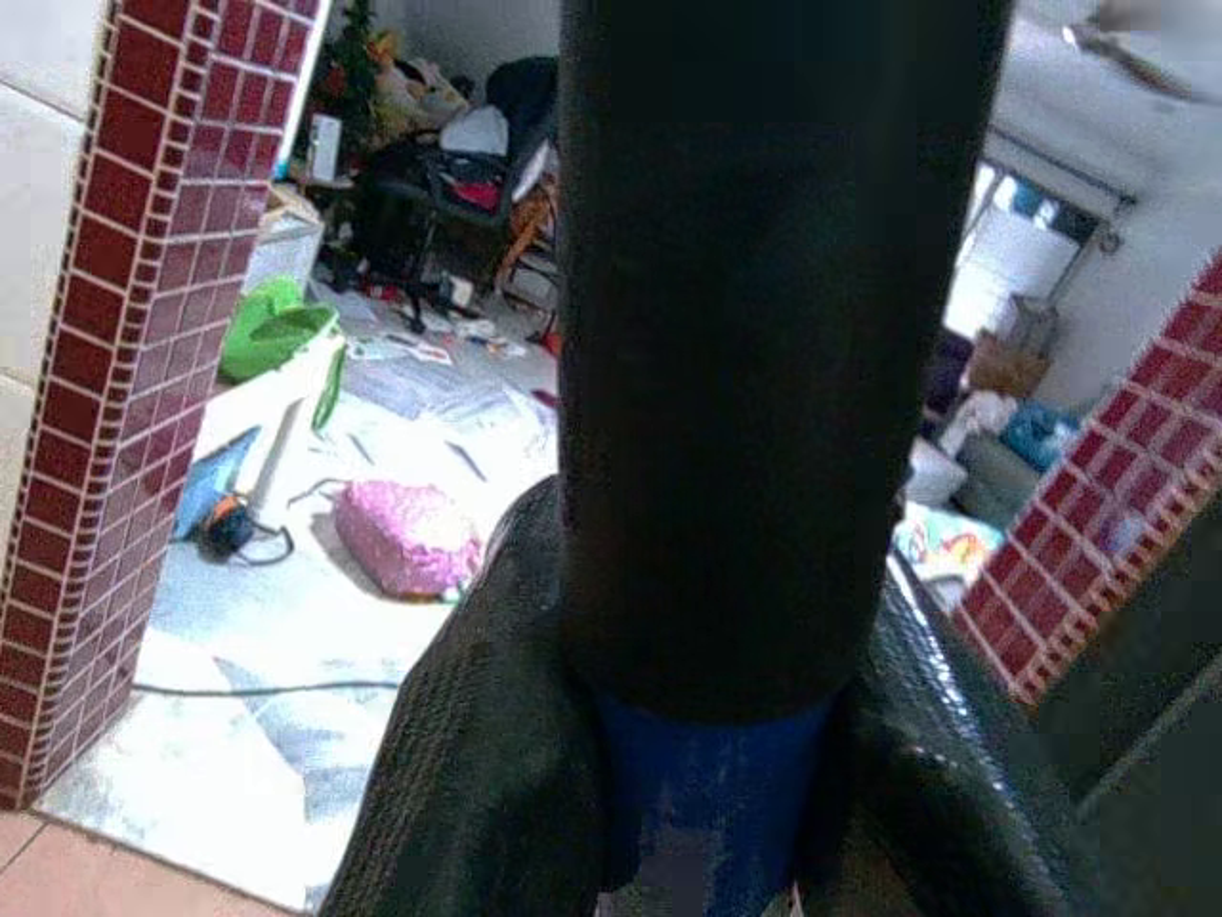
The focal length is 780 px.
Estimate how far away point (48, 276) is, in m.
0.611
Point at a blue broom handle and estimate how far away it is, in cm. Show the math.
Pixel: (715, 814)
Opposite edges: (613, 805), (800, 812)
Span in pixels = √((800 − 613)² + (812 − 805)²) = 187 px
True span ≈ 1.6 cm
Distance from the camera = focal length × true span ÷ span in pixels = 780 × 1.6 ÷ 187 = 6.7 cm
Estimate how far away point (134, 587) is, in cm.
84.7
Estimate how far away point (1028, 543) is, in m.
0.824
